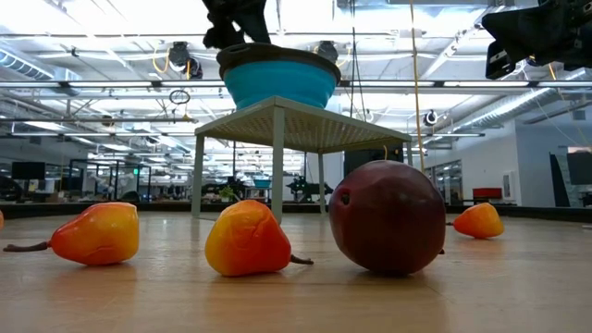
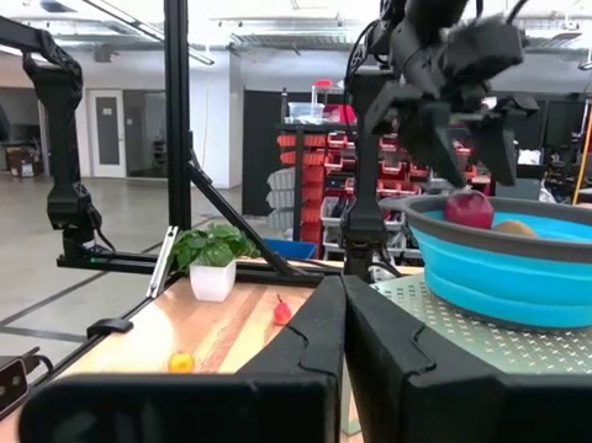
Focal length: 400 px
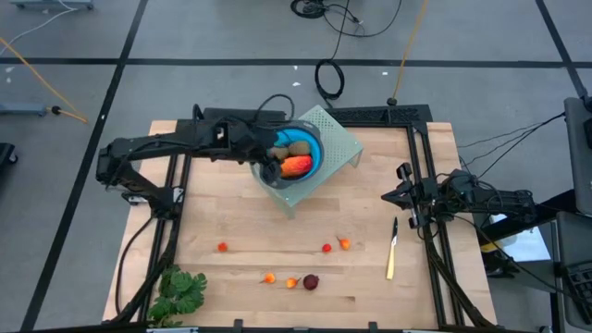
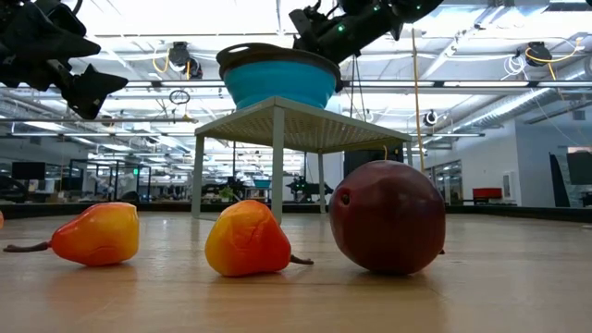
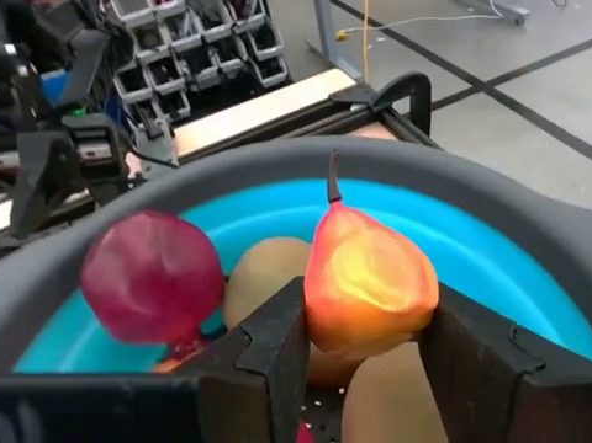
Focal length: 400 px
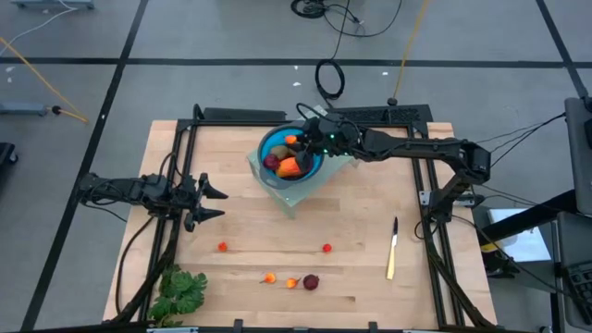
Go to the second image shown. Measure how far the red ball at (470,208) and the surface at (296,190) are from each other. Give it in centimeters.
Around 245 cm.
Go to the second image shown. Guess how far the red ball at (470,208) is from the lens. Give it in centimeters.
Around 39 cm.
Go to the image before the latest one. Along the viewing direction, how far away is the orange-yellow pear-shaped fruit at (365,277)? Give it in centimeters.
Around 9 cm.
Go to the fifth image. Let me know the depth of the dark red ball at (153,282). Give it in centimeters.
Around 13 cm.
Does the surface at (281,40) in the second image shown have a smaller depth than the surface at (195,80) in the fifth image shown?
Nope.
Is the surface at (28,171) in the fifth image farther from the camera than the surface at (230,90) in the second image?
Nope.
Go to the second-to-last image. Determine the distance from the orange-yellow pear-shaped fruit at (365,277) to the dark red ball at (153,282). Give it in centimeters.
Around 8 cm.
